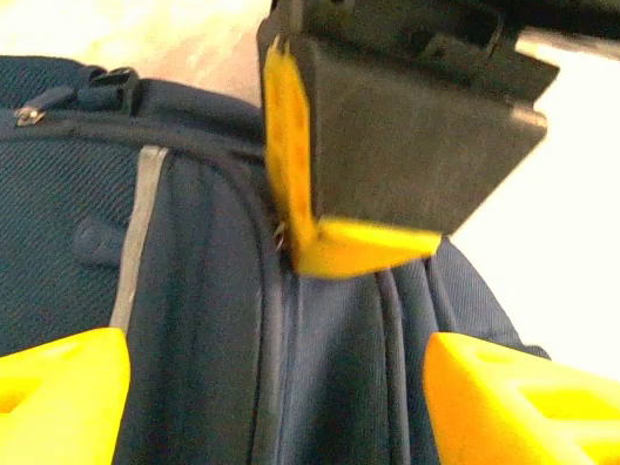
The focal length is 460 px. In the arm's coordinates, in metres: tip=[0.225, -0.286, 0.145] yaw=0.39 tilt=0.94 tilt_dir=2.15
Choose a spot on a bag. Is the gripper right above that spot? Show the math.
Bag: at (119, 211)
Spot straight below the gripper: (302, 368)
Gap right in the picture ≈ -0.056 m
Gap up in the picture ≈ 0.047 m
Picture right, in the arm's axes = (cos(yaw), sin(yaw)) = (cos(0.39), sin(0.39)) = (0.925, 0.380)
Picture up, in the arm's axes = (-sin(yaw), cos(yaw)) = (-0.380, 0.925)
Move = gap right × picture right + gap up × picture up = -0.056 × (0.925, 0.380) + 0.047 × (-0.380, 0.925) = (-0.070, 0.022) m
Goal = tip + move = (0.225, -0.286) + (-0.070, 0.022) = (0.155, -0.264) m
Length of the move = √((-0.070)² + 0.022²) = 0.073 m
Lined up (within 0.02 m)? 0.073 ≥ 0.02, so no
